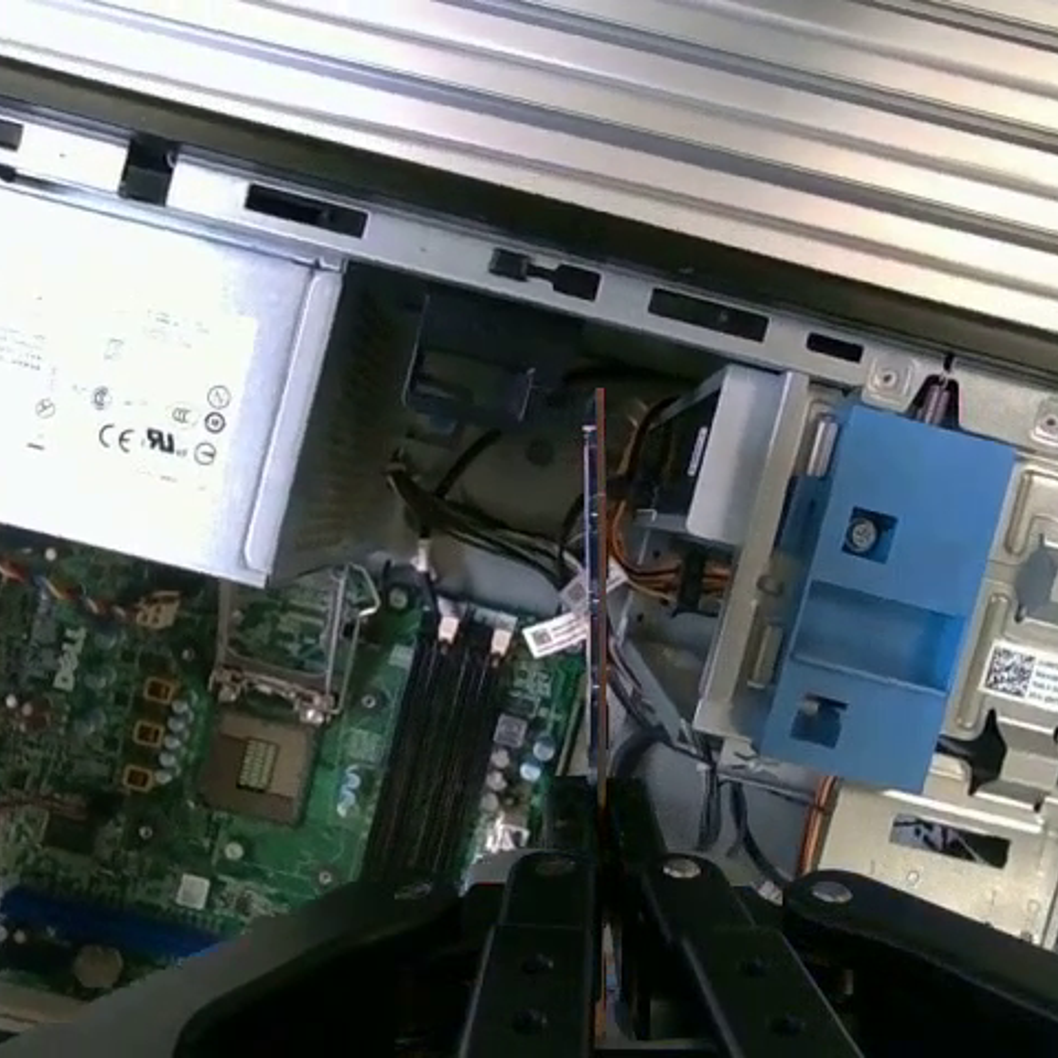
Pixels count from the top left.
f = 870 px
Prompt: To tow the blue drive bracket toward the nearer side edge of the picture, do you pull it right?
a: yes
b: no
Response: a

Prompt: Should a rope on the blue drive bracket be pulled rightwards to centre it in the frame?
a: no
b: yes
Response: a

